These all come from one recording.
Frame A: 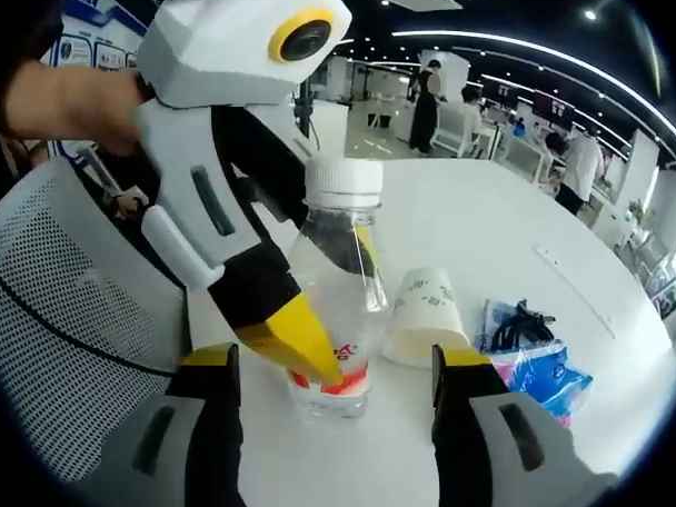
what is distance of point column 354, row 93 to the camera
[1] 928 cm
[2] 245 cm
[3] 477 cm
3
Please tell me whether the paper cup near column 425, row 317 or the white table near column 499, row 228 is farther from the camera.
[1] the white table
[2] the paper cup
1
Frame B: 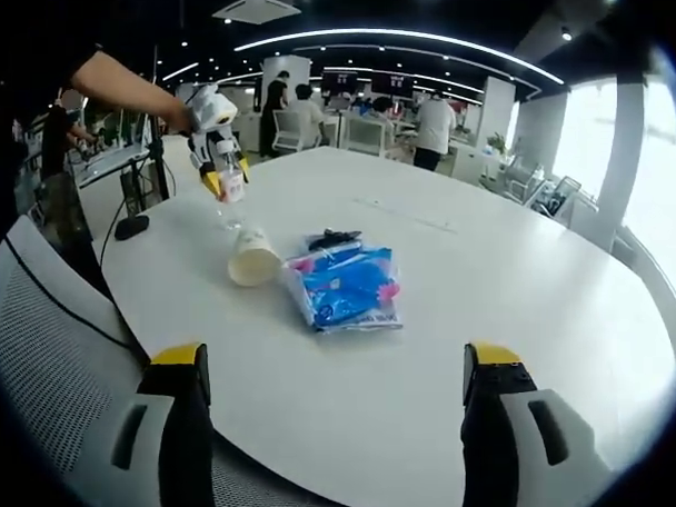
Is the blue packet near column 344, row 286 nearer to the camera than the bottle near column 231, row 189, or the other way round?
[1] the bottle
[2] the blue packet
2
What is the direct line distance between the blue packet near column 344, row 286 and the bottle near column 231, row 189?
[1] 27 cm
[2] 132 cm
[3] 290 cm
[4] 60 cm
1
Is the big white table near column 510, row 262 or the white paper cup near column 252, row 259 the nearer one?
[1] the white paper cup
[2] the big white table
1
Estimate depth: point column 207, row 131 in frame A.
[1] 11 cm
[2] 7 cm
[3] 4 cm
2
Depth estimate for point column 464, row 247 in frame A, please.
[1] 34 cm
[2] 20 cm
1
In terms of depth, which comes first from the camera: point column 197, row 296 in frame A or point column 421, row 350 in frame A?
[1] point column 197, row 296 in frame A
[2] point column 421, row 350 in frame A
2
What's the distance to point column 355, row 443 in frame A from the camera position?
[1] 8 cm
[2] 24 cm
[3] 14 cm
3
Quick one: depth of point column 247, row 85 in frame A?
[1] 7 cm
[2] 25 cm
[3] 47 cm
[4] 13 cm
1
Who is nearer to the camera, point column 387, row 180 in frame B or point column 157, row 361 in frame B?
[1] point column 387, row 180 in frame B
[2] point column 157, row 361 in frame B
2
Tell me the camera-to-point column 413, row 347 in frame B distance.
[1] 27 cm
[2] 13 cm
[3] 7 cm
1
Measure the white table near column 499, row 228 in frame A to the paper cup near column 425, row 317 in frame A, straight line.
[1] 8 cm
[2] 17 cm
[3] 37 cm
3
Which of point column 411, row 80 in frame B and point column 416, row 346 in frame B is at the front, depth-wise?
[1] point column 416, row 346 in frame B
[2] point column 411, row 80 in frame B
1
